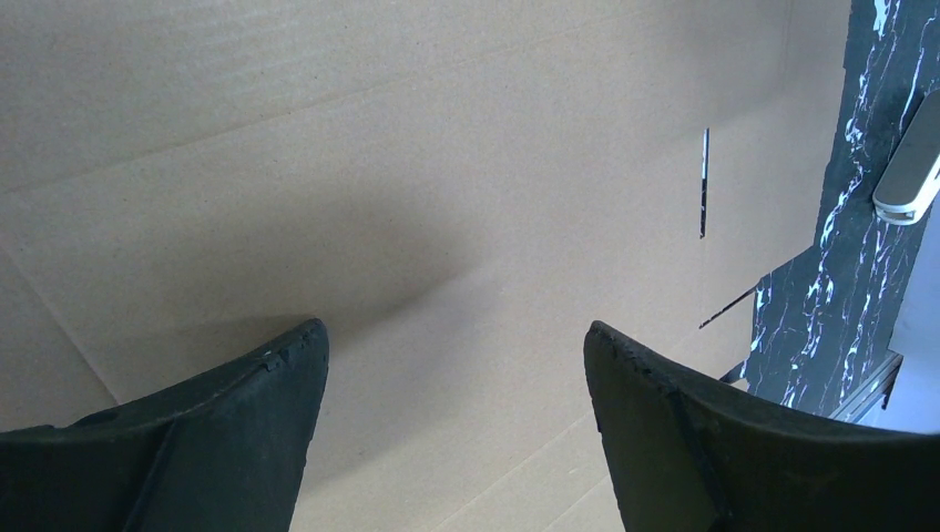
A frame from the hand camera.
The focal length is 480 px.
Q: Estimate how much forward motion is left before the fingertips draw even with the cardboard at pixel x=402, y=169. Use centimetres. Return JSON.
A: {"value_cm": 3.7}
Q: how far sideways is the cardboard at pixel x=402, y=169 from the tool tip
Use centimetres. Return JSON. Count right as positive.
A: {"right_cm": -1.6}
